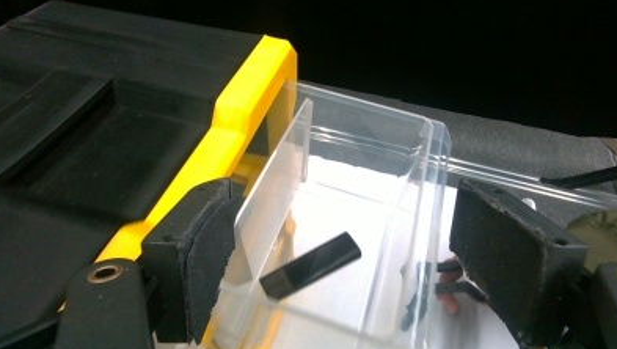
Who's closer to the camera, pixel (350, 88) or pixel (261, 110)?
pixel (261, 110)
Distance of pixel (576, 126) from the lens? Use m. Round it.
1.4 m
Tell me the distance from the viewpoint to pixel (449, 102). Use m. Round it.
1.5 m
